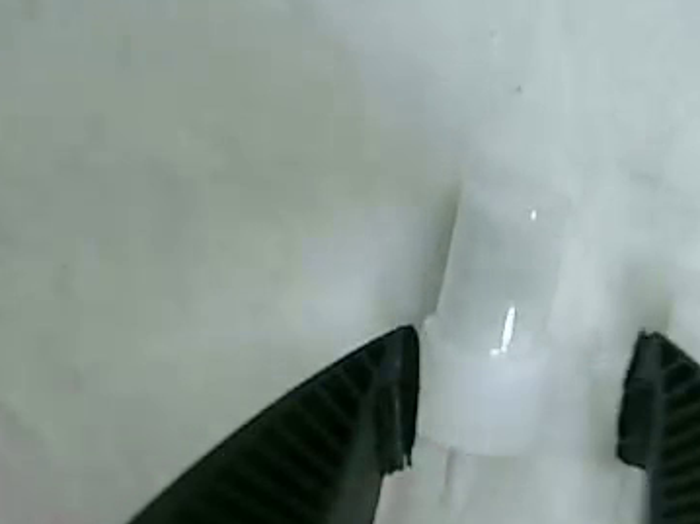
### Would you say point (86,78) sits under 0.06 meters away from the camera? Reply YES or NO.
NO

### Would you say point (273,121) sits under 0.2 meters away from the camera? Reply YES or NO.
YES

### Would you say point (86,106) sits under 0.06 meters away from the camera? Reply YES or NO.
NO

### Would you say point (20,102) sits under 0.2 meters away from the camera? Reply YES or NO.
YES

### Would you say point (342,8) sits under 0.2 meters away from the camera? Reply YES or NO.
YES

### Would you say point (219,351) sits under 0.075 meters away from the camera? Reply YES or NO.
NO

